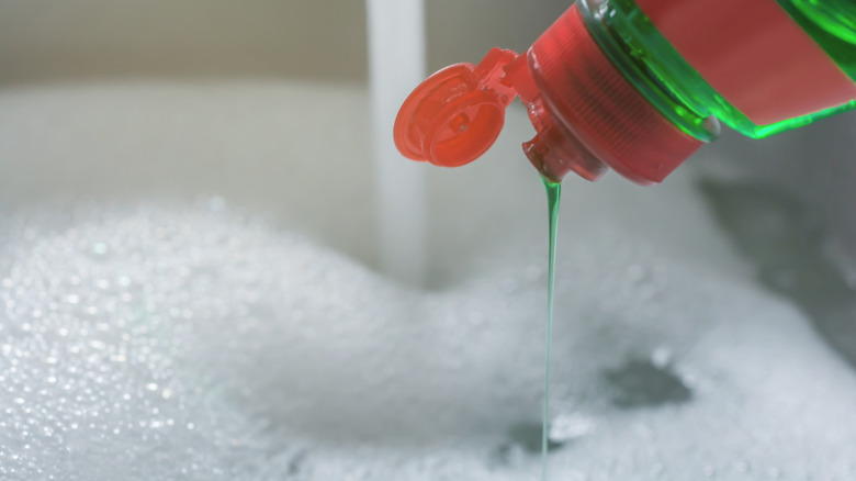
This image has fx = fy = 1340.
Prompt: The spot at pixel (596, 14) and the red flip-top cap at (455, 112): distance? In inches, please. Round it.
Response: 1 inch

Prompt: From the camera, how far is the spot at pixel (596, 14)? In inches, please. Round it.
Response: 8 inches

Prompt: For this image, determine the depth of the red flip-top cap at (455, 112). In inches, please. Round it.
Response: 8 inches

